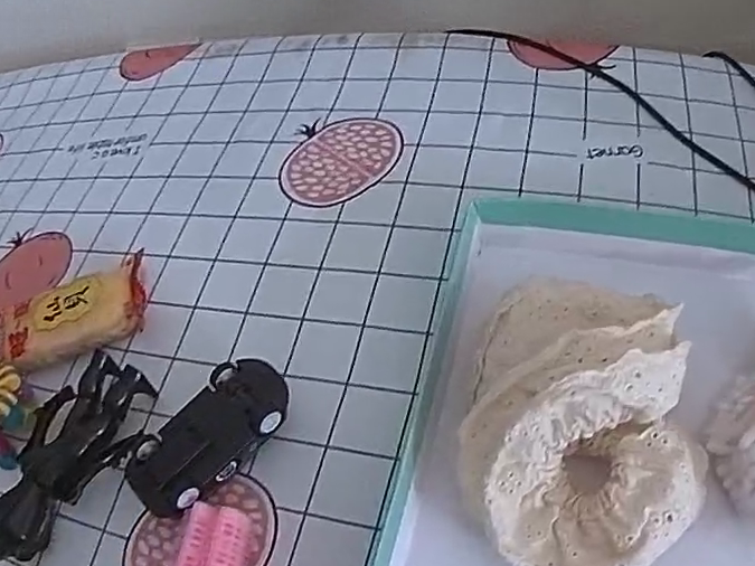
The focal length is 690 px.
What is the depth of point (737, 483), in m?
0.218
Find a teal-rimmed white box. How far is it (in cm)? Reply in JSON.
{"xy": [732, 253], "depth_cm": 26.4}
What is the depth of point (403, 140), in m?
0.361
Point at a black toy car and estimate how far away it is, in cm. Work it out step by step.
Position in the image: (234, 414)
Opposite edges: (141, 500), (278, 372)
Apparent size = sqrt((278 - 141)**2 + (500 - 372)**2) = 187 px
Physical size ~ 7.5 cm
Distance = focal length * physical size / apparent size = 690 * 7.5 / 187 = 27.7 cm
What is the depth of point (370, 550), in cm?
25.6
